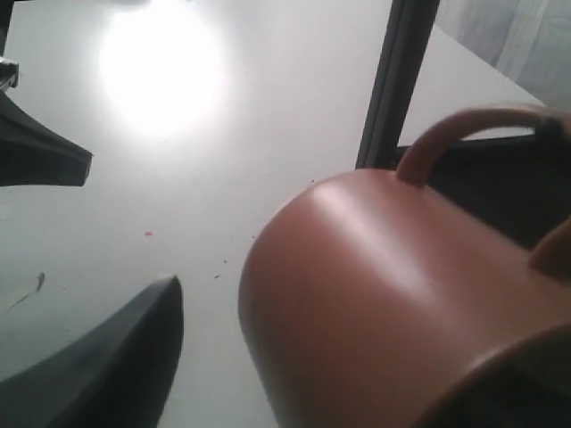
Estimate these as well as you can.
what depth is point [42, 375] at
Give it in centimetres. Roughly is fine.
7 centimetres
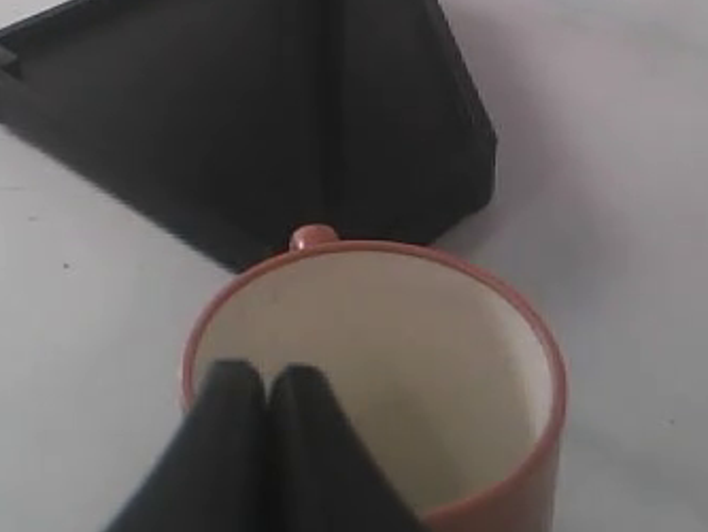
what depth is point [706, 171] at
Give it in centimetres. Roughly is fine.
45 centimetres
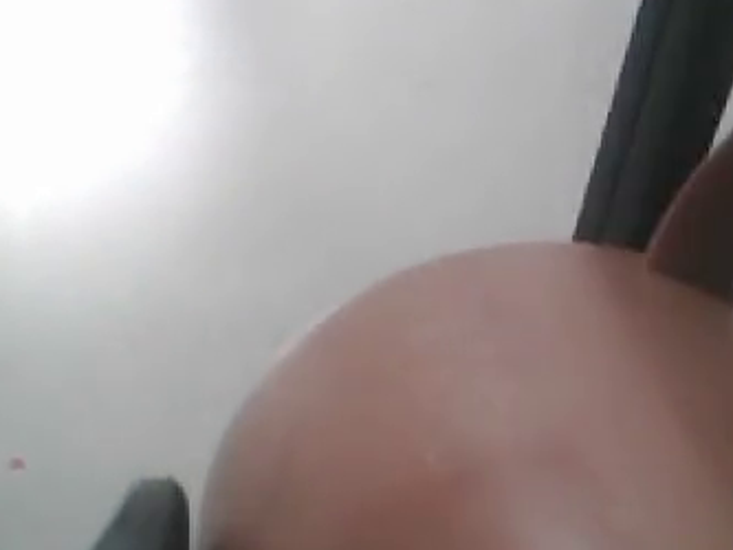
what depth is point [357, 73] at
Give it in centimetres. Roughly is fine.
68 centimetres
